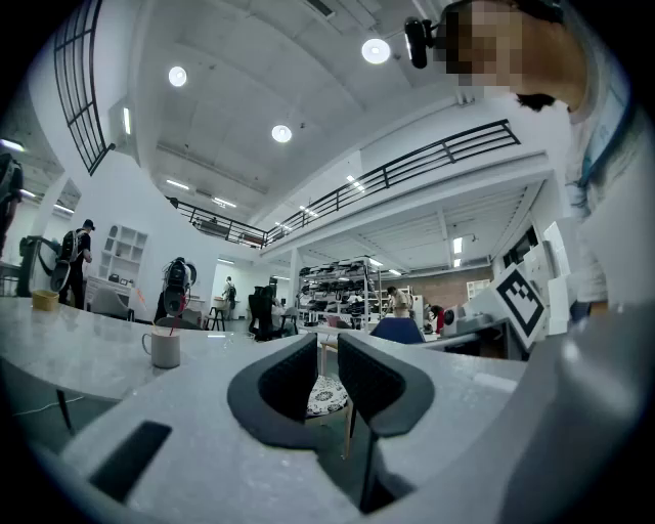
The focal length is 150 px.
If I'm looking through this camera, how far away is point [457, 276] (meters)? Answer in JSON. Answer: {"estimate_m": 5.036}
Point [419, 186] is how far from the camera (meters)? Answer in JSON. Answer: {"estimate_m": 2.265}
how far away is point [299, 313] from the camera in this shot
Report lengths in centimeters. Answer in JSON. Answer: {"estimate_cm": 384.1}
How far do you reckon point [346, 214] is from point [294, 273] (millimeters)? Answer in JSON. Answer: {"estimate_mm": 2056}
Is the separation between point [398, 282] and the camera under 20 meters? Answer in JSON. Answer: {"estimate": true}
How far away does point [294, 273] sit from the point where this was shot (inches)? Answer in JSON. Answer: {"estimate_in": 160.7}
